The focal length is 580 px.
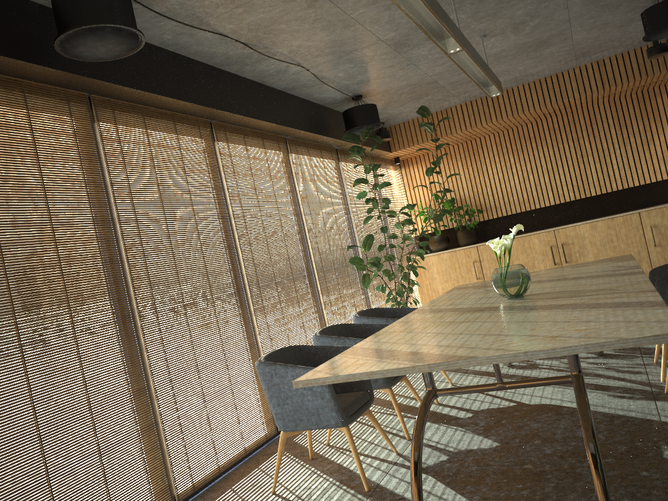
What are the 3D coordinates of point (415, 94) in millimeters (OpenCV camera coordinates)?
(1125, -2137, 7946)

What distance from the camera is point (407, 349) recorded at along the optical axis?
10.6ft

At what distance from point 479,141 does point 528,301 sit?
6583 millimetres

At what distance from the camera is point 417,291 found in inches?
399

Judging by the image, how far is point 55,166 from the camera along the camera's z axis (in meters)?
3.81

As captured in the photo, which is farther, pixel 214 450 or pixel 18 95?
pixel 214 450

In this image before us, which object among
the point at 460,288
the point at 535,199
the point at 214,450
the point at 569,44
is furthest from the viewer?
the point at 535,199

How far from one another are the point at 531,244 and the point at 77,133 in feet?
23.9

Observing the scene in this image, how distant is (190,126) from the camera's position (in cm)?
523

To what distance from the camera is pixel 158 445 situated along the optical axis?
4.11m

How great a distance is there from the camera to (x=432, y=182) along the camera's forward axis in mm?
7720

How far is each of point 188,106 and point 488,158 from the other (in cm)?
649

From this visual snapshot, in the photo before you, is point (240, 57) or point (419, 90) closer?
point (240, 57)

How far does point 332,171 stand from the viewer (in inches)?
323

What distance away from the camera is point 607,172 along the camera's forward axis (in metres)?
9.51

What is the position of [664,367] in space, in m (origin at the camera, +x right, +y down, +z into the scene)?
(2.63, 0.93, 4.61)

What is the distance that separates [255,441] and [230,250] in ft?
5.67

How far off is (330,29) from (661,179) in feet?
21.5

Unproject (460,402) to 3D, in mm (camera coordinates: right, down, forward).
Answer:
(1150, 1382, 5272)

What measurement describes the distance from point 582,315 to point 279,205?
3.91 metres

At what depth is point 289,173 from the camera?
22.2 feet

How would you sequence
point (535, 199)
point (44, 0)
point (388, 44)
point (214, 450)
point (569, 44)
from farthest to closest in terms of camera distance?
point (535, 199)
point (569, 44)
point (388, 44)
point (214, 450)
point (44, 0)

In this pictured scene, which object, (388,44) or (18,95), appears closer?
(18,95)
